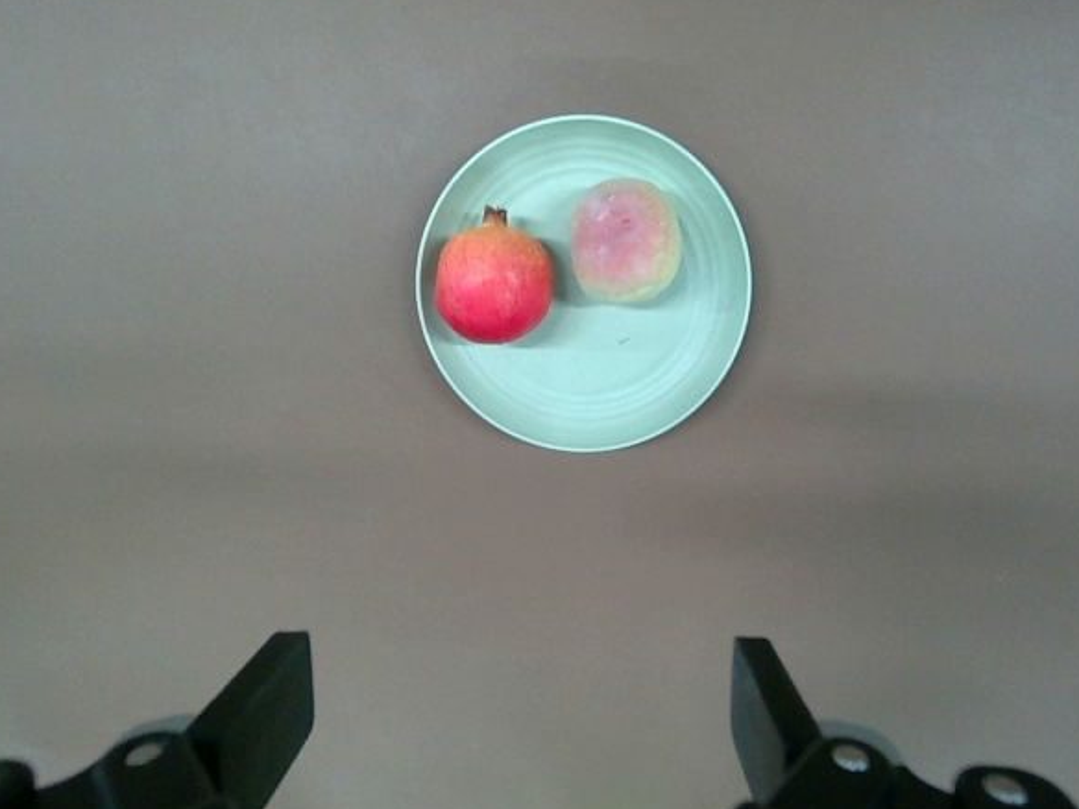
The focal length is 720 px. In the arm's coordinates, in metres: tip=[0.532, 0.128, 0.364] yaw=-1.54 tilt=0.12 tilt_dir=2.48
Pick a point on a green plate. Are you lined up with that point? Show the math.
Green plate: pixel (605, 375)
Where the gripper would land: (594, 372)
Offset right in the image ~ 0.008 m
Offset up in the image ~ -0.003 m
Image right, in the arm's axes = (cos(yaw), sin(yaw)) = (cos(-1.54), sin(-1.54)) = (0.031, -1.000)
Image up, in the arm's axes = (-sin(yaw), cos(yaw)) = (1.000, 0.031)
Move = offset right * image right + offset up * image up = 0.008 * (0.031, -1.000) + (-0.003) * (1.000, 0.031) = (-0.003, -0.008) m
Target = tip + move = (0.532, 0.128) + (-0.003, -0.008) = (0.529, 0.120) m
Length of the move = sqrt((-0.003)**2 + (-0.008)**2) = 0.009 m
Lined up (within 0.02 m)? 0.009 < 0.02, so yes
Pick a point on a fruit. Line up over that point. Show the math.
Fruit: pixel (494, 277)
Where the gripper would land: (594, 372)
Offset right in the image ~ -0.056 m
Offset up in the image ~ 0.071 m
Image right, in the arm's axes = (cos(yaw), sin(yaw)) = (cos(-1.54), sin(-1.54)) = (0.031, -1.000)
Image up, in the arm's axes = (-sin(yaw), cos(yaw)) = (1.000, 0.031)
Move = offset right * image right + offset up * image up = -0.056 * (0.031, -1.000) + 0.071 * (1.000, 0.031) = (0.069, 0.058) m
Target = tip + move = (0.532, 0.128) + (0.069, 0.058) = (0.601, 0.186) m
Length of the move = sqrt(0.069**2 + 0.058**2) = 0.090 m
Lined up before moving (within 0.02 m)? 0.090 >= 0.02, so no
